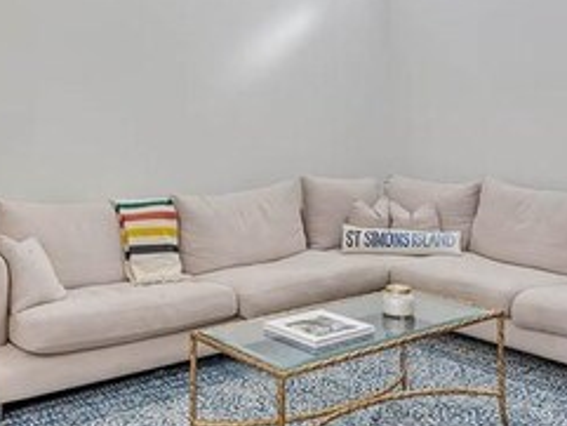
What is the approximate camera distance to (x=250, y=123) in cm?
481

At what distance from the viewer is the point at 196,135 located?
4.55 m

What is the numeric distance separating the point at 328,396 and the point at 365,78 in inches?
118

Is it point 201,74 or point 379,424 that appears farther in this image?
point 201,74

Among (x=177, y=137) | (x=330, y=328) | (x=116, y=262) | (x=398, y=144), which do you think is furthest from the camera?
(x=398, y=144)

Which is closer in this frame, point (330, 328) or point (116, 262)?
point (330, 328)

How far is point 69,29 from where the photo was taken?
3.96m

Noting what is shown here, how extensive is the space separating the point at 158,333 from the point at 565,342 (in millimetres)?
1933

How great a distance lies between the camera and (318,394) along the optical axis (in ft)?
10.5

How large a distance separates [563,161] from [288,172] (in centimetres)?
187

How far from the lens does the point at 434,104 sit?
5.19m

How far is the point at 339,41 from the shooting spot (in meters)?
5.25

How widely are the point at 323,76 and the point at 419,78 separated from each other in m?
0.75

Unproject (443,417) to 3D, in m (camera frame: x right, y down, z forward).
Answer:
(0.67, 0.85, 2.93)

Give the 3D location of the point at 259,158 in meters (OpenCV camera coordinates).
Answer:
(-0.17, -0.39, 4.90)

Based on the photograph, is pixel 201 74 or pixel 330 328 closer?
pixel 330 328

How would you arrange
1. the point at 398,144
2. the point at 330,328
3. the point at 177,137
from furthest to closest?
the point at 398,144, the point at 177,137, the point at 330,328

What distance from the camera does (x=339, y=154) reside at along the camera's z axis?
535cm

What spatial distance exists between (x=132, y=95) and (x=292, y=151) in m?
1.33

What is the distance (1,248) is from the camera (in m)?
3.23

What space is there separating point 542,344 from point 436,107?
2.28 meters

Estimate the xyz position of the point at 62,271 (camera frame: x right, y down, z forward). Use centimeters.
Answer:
(-113, 30, 351)

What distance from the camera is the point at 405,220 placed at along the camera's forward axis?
450cm
